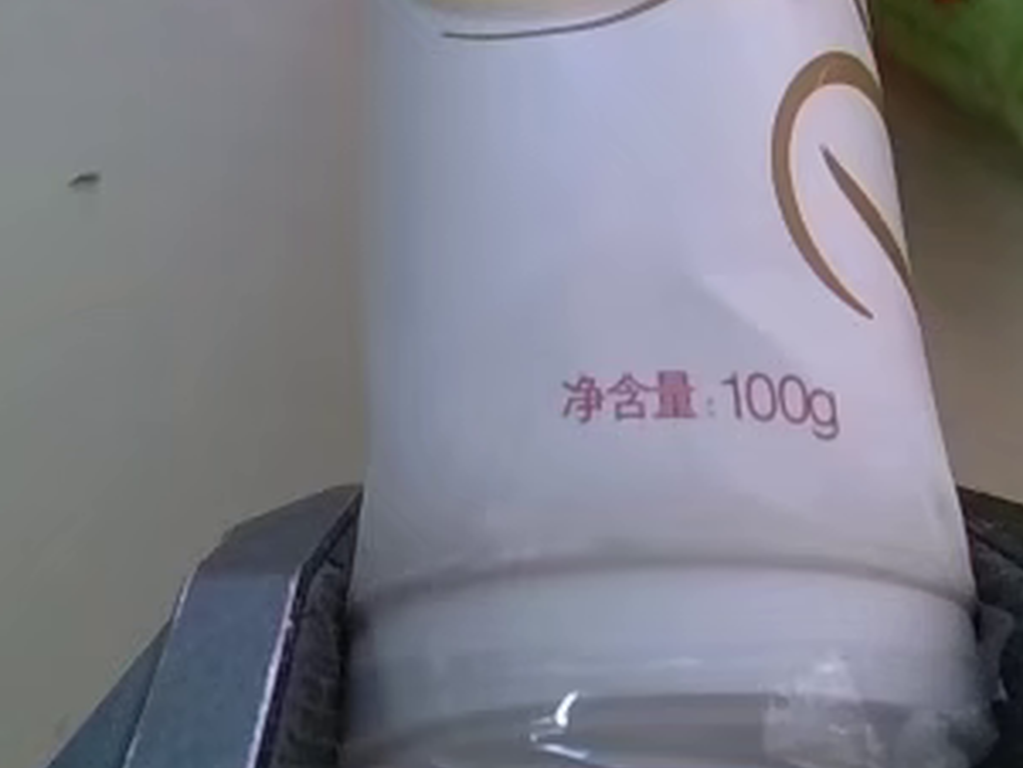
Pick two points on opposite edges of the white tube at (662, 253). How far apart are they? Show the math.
True size ≈ 3.6 cm
Opposite edges: (373, 255), (904, 253)
Size in the image = √((904 - 373)² + (255 - 253)²) = 531 px
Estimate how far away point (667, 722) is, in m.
0.069
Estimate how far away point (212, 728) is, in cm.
6.6
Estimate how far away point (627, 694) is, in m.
0.070
